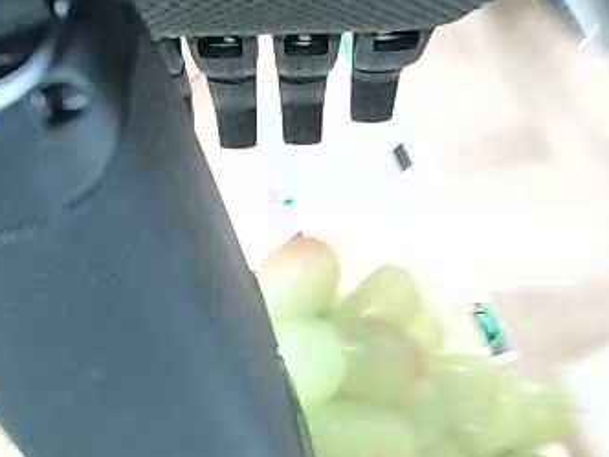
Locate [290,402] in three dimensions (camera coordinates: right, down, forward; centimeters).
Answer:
(-0.2, 2.6, 8.7)

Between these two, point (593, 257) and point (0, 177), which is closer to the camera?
point (0, 177)

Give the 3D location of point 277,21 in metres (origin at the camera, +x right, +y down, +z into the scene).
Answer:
(-0.004, -0.029, 0.076)

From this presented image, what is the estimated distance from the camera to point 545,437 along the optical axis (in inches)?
5.24

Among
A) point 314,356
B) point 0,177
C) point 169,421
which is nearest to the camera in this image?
point 0,177

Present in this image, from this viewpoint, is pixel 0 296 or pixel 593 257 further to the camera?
pixel 593 257

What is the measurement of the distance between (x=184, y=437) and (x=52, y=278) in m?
0.030

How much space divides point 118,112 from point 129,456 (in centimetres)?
4.5

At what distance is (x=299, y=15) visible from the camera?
76 millimetres

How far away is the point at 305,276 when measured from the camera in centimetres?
14.8

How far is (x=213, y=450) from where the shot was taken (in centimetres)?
7.5

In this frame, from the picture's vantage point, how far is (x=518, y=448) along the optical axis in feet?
0.434

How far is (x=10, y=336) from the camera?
0.188 feet

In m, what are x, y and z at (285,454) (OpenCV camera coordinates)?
(-0.003, 0.034, 0.086)

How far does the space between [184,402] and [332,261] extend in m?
0.094

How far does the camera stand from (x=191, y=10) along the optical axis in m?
0.070

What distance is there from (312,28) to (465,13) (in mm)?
21

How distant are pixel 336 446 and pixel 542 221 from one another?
121 millimetres

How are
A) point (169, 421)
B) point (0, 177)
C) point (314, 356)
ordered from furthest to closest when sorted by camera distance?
point (314, 356) > point (169, 421) > point (0, 177)

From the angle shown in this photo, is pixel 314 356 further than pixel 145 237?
Yes

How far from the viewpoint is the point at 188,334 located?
0.065m

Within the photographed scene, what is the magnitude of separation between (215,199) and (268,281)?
8.0 cm

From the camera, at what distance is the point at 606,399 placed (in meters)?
0.132
